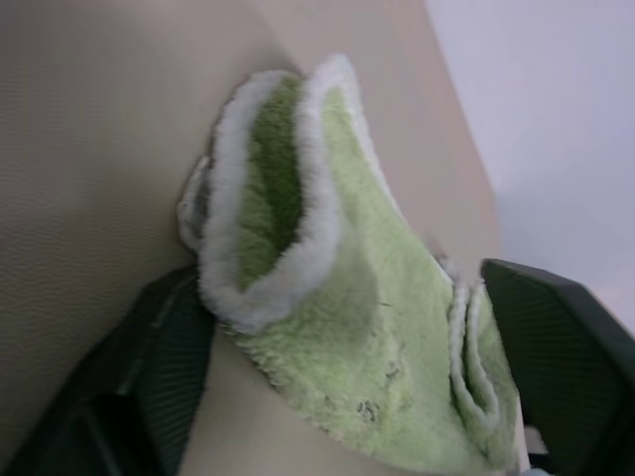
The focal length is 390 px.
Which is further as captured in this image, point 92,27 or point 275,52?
point 275,52

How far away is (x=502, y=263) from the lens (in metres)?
0.096

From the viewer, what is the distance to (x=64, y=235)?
7.0cm

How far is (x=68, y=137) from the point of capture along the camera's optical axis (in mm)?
72

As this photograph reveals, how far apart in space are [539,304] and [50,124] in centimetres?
9.9

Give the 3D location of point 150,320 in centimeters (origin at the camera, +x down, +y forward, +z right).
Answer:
(1.4, 6.6, -2.8)

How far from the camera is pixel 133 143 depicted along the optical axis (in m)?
0.082

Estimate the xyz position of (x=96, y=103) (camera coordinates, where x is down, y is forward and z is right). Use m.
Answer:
(-0.027, 0.077, -0.044)

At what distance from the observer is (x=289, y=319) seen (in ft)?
0.273

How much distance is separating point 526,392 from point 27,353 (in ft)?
0.307

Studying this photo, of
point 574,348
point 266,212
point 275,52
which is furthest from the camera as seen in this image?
point 275,52

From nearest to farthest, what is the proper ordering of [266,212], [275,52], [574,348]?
[574,348] → [266,212] → [275,52]

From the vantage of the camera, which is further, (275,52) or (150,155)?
(275,52)

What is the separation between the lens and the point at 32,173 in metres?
0.067

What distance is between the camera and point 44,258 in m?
0.067

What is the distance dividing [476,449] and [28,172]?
0.670 ft

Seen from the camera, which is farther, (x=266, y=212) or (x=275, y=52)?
(x=275, y=52)

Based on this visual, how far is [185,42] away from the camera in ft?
0.317

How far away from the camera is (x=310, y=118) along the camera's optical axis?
4.04 inches

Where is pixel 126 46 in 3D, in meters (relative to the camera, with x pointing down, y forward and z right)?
(-0.042, 0.084, -0.042)

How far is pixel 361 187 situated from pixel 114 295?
0.269ft
